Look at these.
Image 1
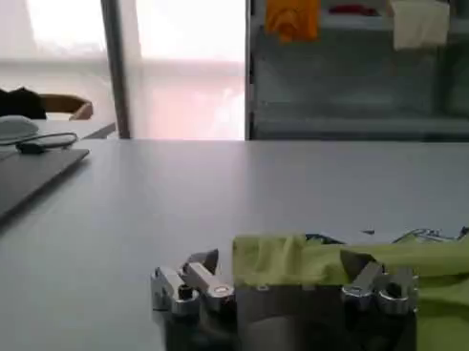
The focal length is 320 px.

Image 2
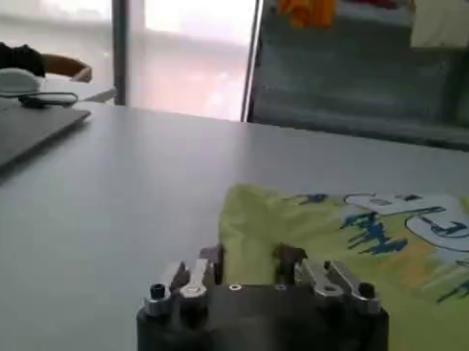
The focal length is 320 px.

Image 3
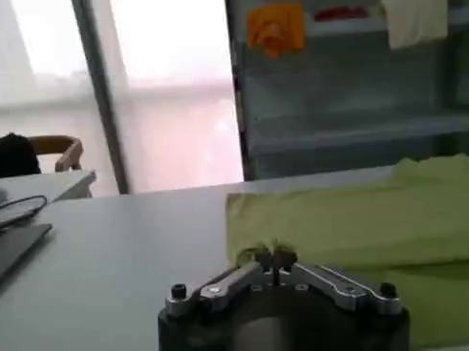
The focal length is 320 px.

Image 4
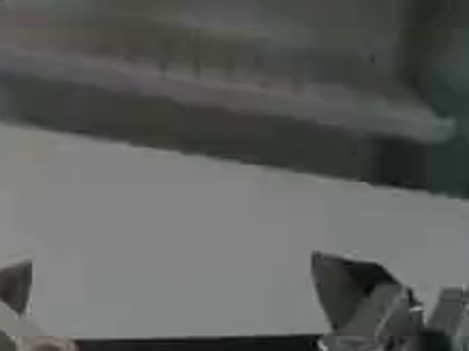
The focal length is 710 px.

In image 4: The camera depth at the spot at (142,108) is 1.535 meters.
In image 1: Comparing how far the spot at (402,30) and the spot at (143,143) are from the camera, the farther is the spot at (402,30).
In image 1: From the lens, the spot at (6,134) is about 0.670 meters away.
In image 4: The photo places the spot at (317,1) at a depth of 1.486 meters.
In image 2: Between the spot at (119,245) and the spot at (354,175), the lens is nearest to the spot at (119,245).
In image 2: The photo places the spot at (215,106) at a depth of 1.743 meters.
